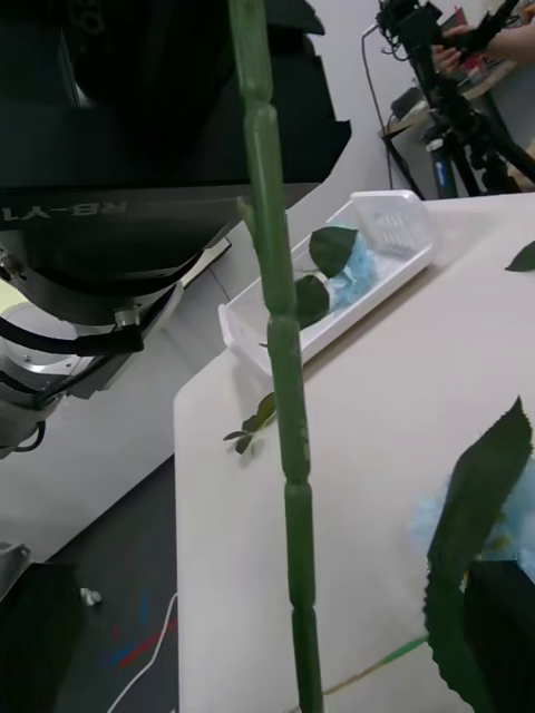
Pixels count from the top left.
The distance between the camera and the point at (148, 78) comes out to 102 mm.
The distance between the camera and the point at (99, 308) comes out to 182 mm.
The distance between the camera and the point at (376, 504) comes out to 412 mm.
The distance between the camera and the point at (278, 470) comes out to 557 mm.
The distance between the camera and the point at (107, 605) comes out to 2017 mm.
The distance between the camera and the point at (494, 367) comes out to 443 mm.
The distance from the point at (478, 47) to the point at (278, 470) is 1201 mm.
